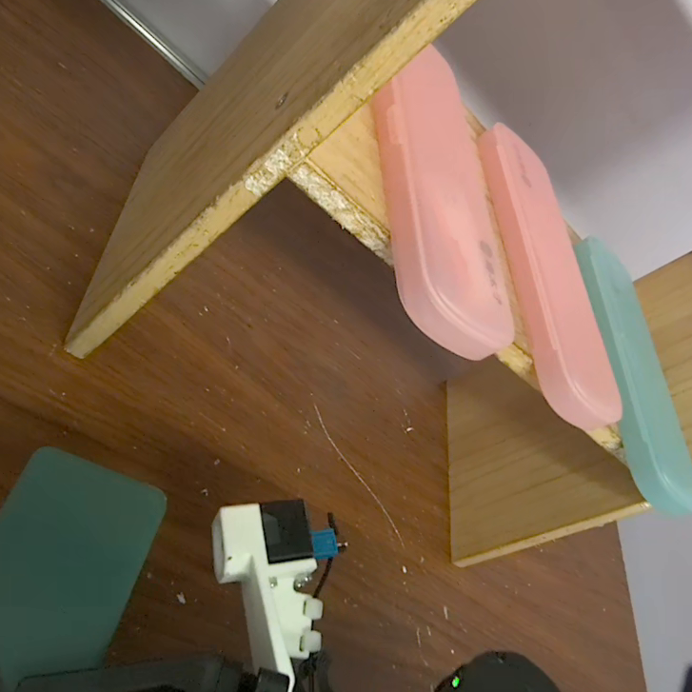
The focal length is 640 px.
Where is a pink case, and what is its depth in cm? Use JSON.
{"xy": [574, 372], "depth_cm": 37.0}
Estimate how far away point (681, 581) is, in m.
0.830
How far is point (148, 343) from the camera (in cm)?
45.2
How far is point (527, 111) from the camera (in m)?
0.645
